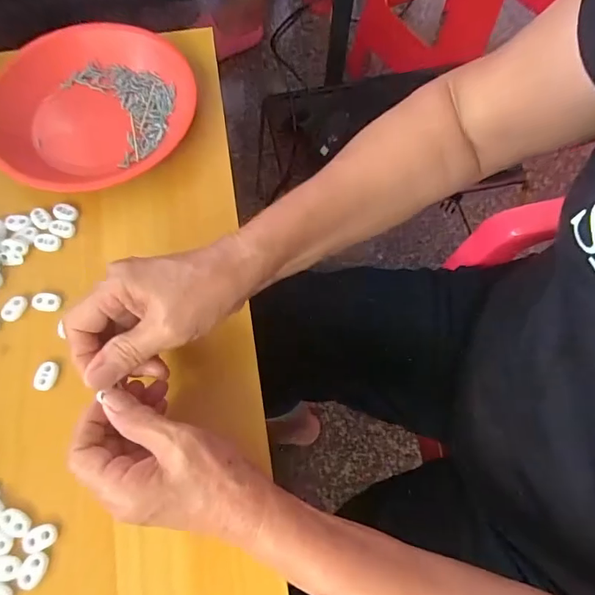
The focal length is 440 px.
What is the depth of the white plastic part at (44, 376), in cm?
34.2
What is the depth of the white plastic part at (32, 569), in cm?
29.5
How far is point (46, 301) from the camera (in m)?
0.36
